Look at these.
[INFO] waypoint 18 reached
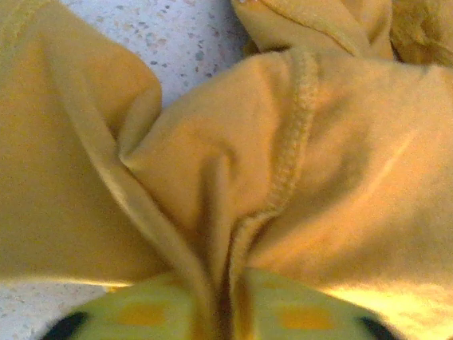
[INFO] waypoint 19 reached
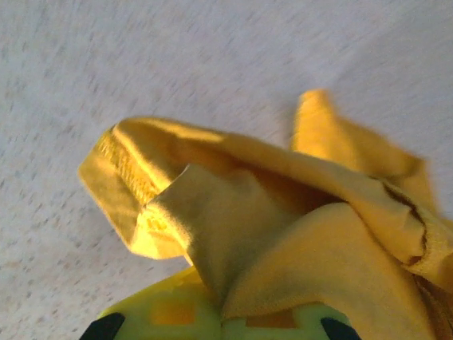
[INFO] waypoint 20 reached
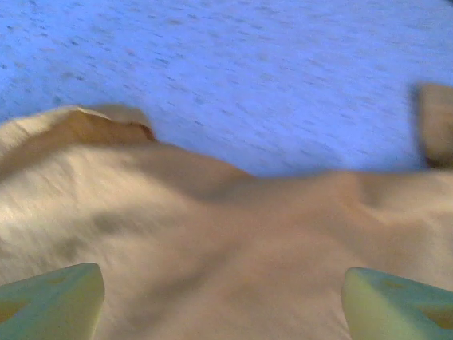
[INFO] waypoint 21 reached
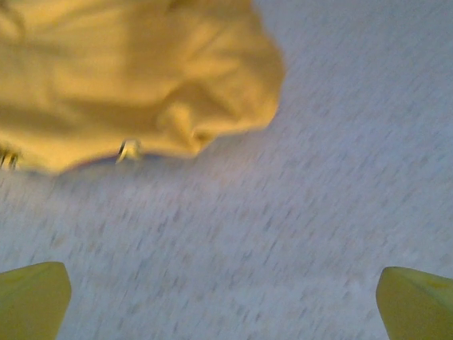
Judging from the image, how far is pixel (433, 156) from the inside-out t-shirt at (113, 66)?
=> 22.8cm.
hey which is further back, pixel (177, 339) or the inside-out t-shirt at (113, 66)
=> The inside-out t-shirt at (113, 66).
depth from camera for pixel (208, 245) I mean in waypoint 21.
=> 17.3cm.
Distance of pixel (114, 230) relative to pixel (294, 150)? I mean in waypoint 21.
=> 12.9cm.
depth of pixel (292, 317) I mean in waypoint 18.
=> 6.3cm.
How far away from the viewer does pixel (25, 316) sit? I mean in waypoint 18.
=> 12.1cm.
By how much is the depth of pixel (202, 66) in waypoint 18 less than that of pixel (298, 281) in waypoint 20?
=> 7.7cm.
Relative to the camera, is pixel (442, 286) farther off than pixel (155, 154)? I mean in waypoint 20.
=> Yes.
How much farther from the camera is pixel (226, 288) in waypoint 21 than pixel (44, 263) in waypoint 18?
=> 5.6cm.
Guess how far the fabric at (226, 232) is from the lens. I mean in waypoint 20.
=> 20.9cm.
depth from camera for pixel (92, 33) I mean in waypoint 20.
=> 20.8cm.
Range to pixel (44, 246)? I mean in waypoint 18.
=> 10.5cm.
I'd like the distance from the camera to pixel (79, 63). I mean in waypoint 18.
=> 10.9cm.
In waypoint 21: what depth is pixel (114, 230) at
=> 17.2cm.
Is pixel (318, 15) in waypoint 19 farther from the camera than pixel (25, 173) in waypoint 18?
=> Yes.
